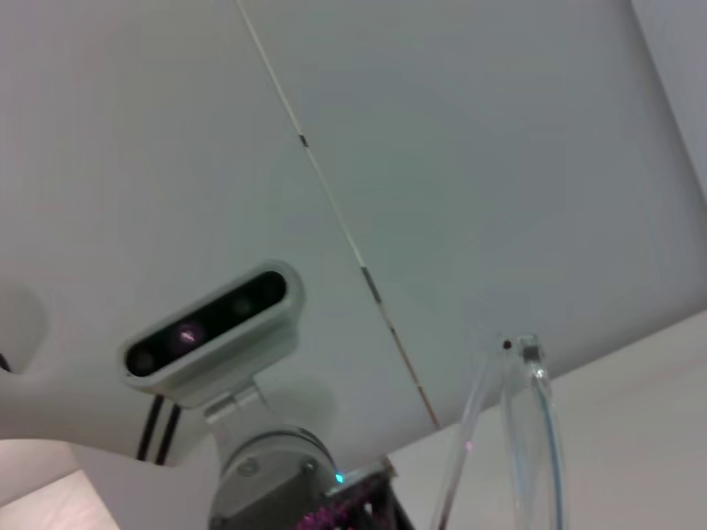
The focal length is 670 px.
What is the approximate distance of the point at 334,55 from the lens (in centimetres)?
66.4

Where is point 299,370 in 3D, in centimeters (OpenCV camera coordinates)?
(-6.8, 11.5, 74.0)

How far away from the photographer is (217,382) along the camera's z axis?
31.0 cm

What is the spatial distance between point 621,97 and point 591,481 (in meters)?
0.384

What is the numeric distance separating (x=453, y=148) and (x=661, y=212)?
0.776ft

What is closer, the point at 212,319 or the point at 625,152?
the point at 212,319

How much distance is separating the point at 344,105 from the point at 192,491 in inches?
18.20

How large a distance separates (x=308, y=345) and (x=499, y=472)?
0.783ft

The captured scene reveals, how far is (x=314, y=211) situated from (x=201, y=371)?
1.364 feet

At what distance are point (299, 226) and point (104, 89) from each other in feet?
0.759

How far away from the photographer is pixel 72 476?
3810 millimetres

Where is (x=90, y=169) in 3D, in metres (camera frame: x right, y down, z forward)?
(-0.271, -0.097, 0.675)

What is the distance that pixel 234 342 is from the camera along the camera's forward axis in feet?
0.949

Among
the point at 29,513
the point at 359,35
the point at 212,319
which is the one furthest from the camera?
the point at 29,513

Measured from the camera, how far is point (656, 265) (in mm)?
736

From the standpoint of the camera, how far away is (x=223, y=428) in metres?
0.322

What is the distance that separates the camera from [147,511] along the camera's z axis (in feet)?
2.522

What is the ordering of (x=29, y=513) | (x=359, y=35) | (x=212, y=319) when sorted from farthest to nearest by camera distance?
(x=29, y=513), (x=359, y=35), (x=212, y=319)

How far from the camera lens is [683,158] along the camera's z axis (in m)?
0.711

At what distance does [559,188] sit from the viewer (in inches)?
27.99

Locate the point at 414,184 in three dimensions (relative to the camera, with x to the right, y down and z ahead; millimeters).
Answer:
(56, -86, 700)

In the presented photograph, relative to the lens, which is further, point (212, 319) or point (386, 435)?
point (386, 435)
